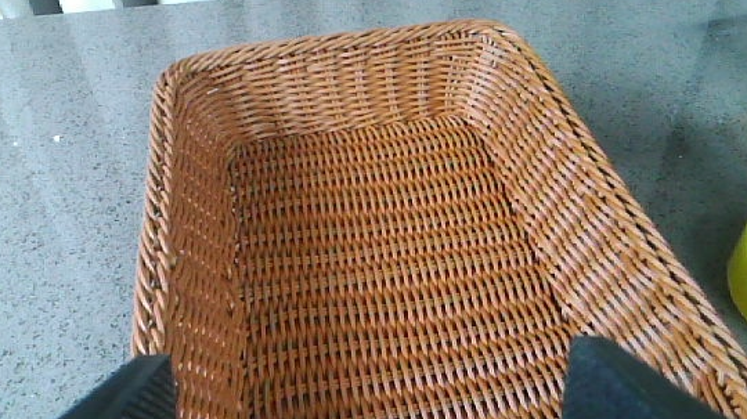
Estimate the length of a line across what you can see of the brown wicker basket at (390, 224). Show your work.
Physical size: about 23.9 cm
Opposite edges: (134, 328), (683, 268)
Apparent size = sqrt((683 - 134)^2 + (328 - 268)^2) = 552 px
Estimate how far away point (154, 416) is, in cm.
10.0
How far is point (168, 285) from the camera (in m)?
0.304
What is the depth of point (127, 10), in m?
0.633
